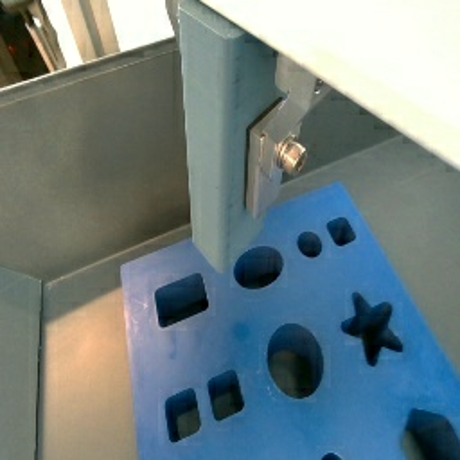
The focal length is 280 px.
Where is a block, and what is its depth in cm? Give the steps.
Pixel: (309, 345)
Endpoints: (127, 344), (421, 316)
Apparent size = √((421 − 127)² + (344 − 316)²) = 295 px
Actual size ≈ 23.4 cm
Depth = focal length × actual size / apparent size = 280 × 23.4 / 295 = 22.2 cm
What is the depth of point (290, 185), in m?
0.357
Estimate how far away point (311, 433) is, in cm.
18.9
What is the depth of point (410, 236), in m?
0.315
